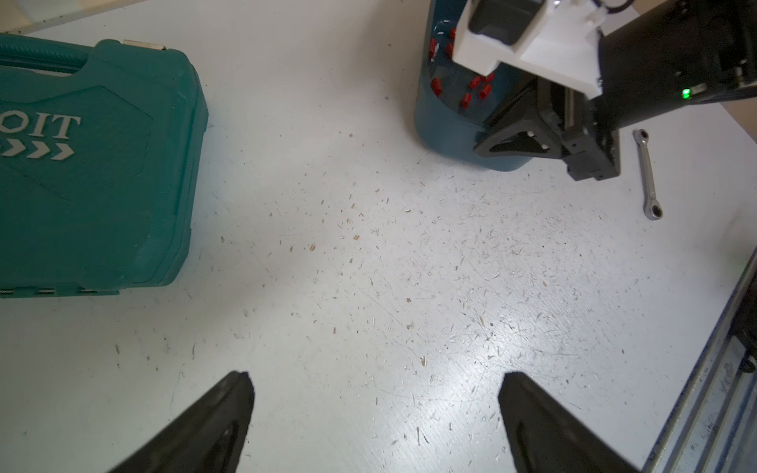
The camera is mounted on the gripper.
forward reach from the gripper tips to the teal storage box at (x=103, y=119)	15.2 centimetres.
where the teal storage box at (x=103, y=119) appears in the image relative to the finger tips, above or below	Above.
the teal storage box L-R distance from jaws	Left: 20.7 centimetres.
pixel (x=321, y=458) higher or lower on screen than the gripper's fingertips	Lower.
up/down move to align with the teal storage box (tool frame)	Up: 7.0 centimetres.
